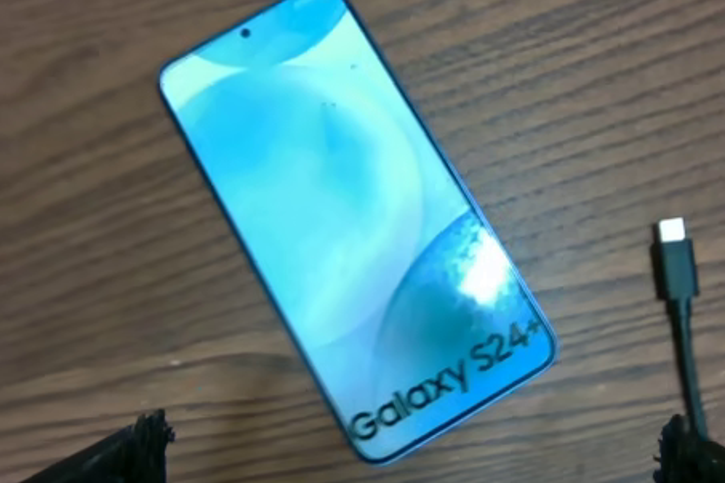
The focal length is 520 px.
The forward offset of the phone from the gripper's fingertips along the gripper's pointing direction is 9.4 cm.
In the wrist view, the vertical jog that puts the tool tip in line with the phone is 1.0 cm up.
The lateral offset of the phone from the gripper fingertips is 1.8 cm left.
